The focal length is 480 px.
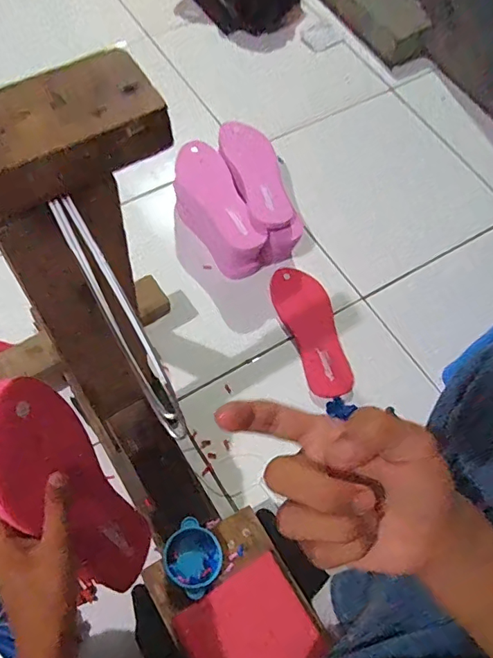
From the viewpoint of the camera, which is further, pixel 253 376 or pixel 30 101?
pixel 253 376

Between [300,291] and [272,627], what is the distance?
52.5cm

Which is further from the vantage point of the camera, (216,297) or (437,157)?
(437,157)

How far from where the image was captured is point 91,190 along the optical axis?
0.26m

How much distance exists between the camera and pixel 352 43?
1.19 meters

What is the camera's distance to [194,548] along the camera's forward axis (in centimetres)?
56.5

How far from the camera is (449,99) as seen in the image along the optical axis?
1.15m

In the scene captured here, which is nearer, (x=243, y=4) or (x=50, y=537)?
(x=50, y=537)

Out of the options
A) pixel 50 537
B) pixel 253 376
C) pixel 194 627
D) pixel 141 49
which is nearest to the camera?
pixel 50 537

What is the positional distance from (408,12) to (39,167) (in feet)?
3.93

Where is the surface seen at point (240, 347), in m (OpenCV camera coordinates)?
(-0.012, 0.036, 0.816)

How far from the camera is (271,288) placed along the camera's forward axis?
0.86m

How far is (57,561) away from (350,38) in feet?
4.06

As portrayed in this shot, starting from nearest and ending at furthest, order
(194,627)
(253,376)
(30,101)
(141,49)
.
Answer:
(30,101) → (194,627) → (253,376) → (141,49)

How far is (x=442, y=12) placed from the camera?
3.676ft

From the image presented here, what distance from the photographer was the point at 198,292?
0.84 meters

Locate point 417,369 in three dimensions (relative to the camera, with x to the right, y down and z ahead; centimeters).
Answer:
(28.5, 7.3, 83.9)

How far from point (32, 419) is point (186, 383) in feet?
1.41

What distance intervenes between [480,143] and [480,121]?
47 millimetres

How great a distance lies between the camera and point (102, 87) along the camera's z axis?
25.3 centimetres

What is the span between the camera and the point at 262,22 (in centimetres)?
117.2

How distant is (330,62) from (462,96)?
0.963 ft

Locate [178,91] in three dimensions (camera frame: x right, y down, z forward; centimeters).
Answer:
(-14.7, -48.4, 106.1)
